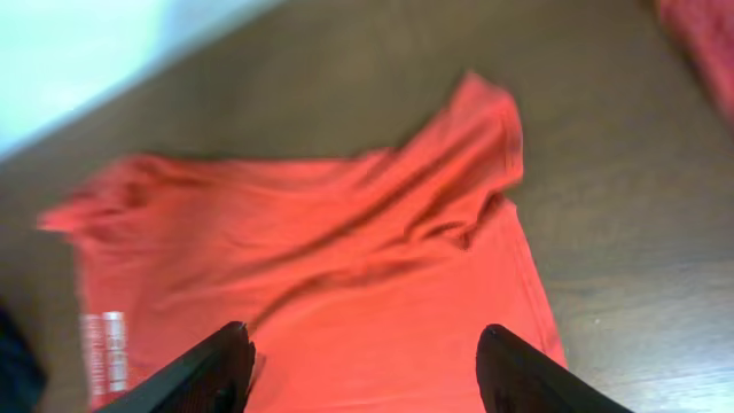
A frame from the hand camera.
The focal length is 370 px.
Question: Quick sanity check: is the T-shirt at (358,252) closer than 20 cm to the end effector tips?
Answer: No.

